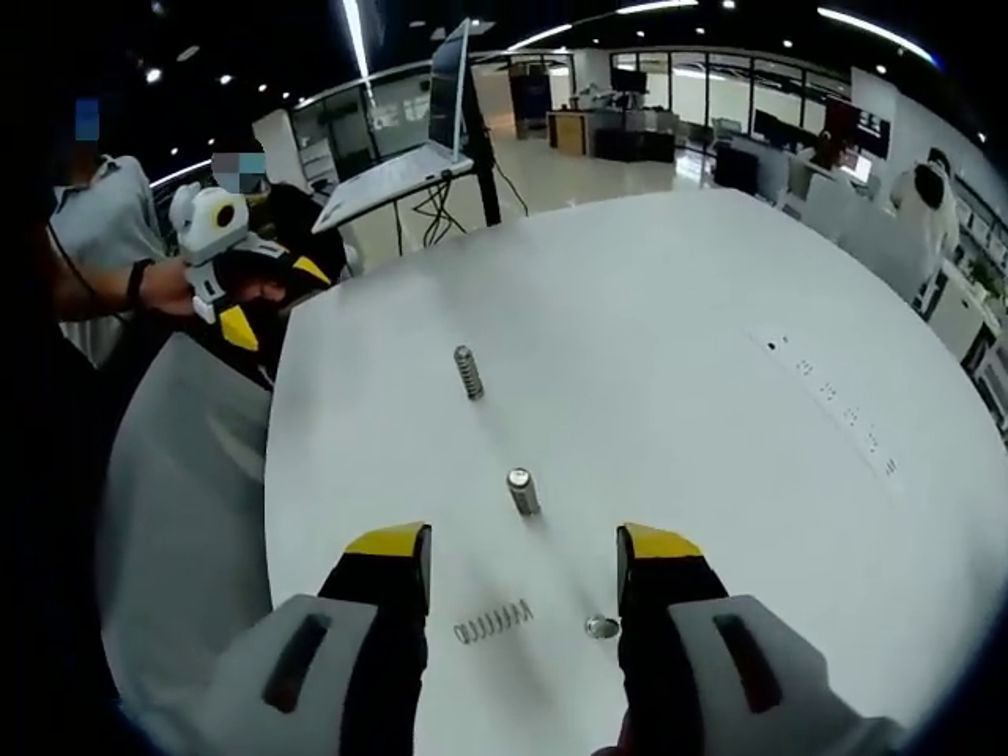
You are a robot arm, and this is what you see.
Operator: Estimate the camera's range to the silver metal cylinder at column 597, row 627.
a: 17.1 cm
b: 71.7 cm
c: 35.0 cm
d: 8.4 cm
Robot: a: 17.1 cm
